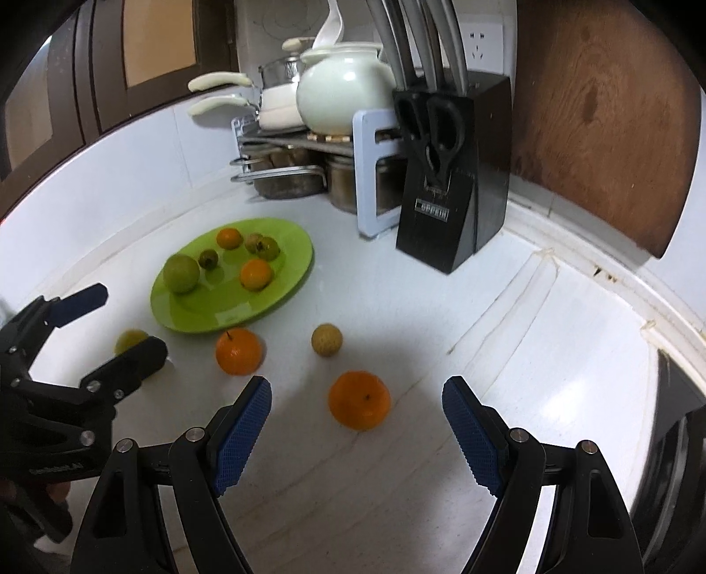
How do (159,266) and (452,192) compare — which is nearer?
(452,192)

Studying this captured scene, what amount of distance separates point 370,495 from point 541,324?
0.768ft

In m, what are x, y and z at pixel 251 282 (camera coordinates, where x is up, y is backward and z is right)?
(0.022, -0.270, -0.110)

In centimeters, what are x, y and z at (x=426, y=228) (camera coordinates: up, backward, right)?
(8.4, -28.7, 7.7)

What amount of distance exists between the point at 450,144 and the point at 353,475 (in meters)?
0.273

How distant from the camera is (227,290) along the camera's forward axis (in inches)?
11.48

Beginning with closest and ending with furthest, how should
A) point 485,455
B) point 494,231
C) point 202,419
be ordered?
point 485,455
point 202,419
point 494,231

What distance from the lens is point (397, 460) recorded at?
16.5 centimetres

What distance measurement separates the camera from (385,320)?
0.258 metres

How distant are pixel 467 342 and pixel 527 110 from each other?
0.309m

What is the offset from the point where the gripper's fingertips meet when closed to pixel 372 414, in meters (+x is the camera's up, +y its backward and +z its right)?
(-0.035, -0.035, 0.009)

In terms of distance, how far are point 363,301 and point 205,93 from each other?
57.2cm

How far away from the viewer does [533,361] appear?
0.213 m

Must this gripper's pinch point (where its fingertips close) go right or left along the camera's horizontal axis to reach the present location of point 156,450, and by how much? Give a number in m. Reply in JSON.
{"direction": "left", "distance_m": 0.068}

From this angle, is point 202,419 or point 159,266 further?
point 159,266

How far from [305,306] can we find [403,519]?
0.698 feet

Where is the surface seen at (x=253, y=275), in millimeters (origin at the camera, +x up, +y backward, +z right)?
(29, -270, -109)

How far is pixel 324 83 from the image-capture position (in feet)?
0.793

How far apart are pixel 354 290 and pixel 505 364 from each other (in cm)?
17.0

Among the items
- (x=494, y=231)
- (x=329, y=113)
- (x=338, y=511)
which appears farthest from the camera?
(x=494, y=231)

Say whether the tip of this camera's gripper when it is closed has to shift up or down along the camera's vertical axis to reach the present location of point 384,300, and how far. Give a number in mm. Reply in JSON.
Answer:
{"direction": "up", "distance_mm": 40}

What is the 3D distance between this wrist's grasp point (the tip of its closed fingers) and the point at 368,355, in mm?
101

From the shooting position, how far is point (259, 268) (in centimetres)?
27.4

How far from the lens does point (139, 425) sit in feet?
0.564

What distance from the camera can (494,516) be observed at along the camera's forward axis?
44 mm

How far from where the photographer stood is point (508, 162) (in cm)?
26.8

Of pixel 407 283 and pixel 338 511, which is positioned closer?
pixel 338 511
